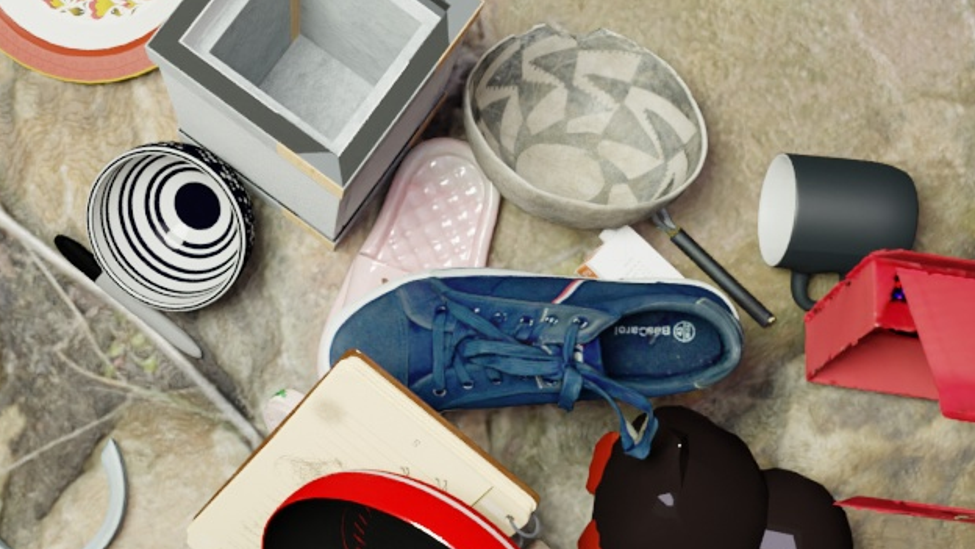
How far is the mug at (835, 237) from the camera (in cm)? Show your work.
Edge pixels: (757, 231), (917, 231)
Physical span parallel to the image plane ≈ 12.0 cm
Apparent span = 917 - 757 = 160 px
Focal length ≈ 1430 px
Depth = focal length * physical span / apparent span = 1430 * 12.0 / 160 = 107.2 cm
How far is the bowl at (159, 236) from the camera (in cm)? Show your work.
Edge pixels: (169, 141), (169, 312)
Physical span parallel to the image plane ≈ 12.2 cm
Apparent span = 312 - 141 = 171 px
Depth = focal length * physical span / apparent span = 1430 * 12.2 / 171 = 102.0 cm
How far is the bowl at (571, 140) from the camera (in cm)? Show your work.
Edge pixels: (465, 126), (707, 128)
Physical span parallel to the image plane ≈ 17.7 cm
Apparent span = sqrt((707 - 465)^2 + (128 - 126)^2) = 242 px
Depth = focal length * physical span / apparent span = 1430 * 17.7 / 242 = 104.6 cm
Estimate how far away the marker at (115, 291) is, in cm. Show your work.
Edge pixels: (55, 236), (199, 358)
Physical span parallel to the image plane ≈ 13.7 cm
Apparent span = sqrt((199 - 55)^2 + (358 - 236)^2) = 189 px
Depth = focal length * physical span / apparent span = 1430 * 13.7 / 189 = 103.7 cm
